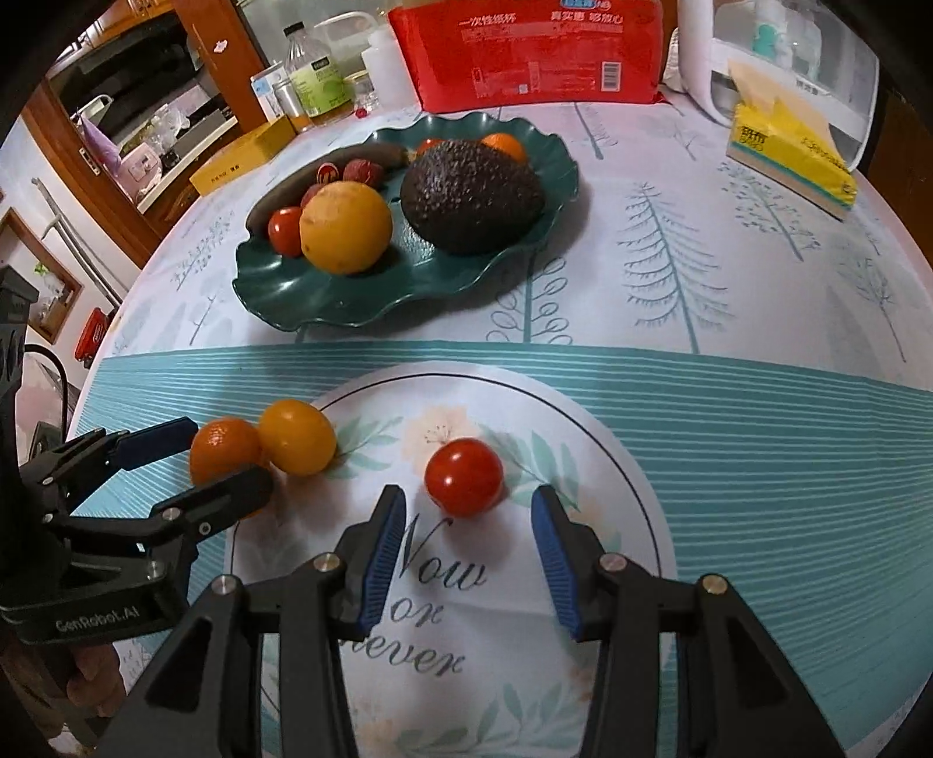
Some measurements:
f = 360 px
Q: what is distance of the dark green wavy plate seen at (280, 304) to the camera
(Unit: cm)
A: 18.1 cm.
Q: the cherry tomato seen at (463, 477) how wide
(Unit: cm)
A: 2.8 cm.
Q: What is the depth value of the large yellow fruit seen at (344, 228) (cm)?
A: 15.6 cm.
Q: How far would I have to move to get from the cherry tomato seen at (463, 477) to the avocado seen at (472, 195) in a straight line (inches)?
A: 4.8 in.
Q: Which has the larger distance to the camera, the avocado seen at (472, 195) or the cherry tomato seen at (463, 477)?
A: The avocado.
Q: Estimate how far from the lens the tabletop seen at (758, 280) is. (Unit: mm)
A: 147 mm.
